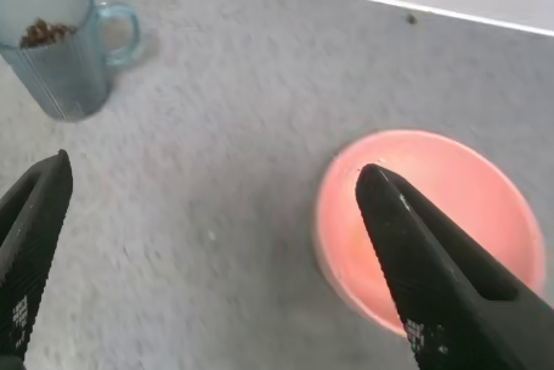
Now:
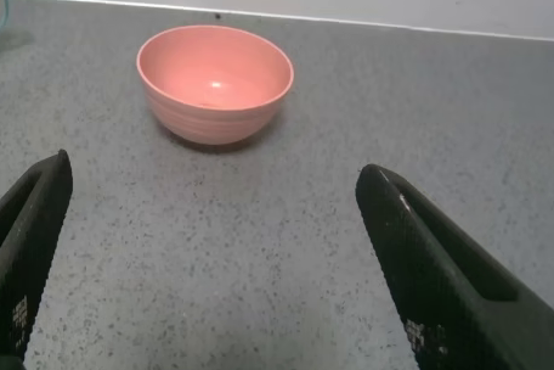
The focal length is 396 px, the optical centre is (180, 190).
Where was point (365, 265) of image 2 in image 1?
out of view
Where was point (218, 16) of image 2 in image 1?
[412, 19]
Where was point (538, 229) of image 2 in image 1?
out of view
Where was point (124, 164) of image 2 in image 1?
[271, 318]
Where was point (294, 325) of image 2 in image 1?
out of view
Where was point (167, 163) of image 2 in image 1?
[323, 325]
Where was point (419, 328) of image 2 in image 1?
on the gripper
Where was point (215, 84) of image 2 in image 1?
hidden
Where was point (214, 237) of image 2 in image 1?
out of view
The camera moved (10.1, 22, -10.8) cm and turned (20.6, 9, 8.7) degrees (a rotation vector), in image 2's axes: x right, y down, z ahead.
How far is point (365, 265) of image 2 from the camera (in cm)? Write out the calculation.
Same point in image 1: out of view, so can't triangulate
Estimated depth ≈ 30.7 cm
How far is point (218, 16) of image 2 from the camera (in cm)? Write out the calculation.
Same point in image 1: (412, 19)
Lens distortion: small
Corrected for the turn = (412, 19) rotated by (-20.6, -9, -8.7) degrees = (305, 153)
Parallax in y = 153 - 16 = 137 px
Pixels from centre = 153 - 190 = -37 px
Depth = (focal length × move down - pixels from centre × move ahead) / parallax = (396 × 22 - (-37) × (-10.8)) / 137 = (8712 - 399.6) / 137 = 8312.4 / 137 = 60.7 cm
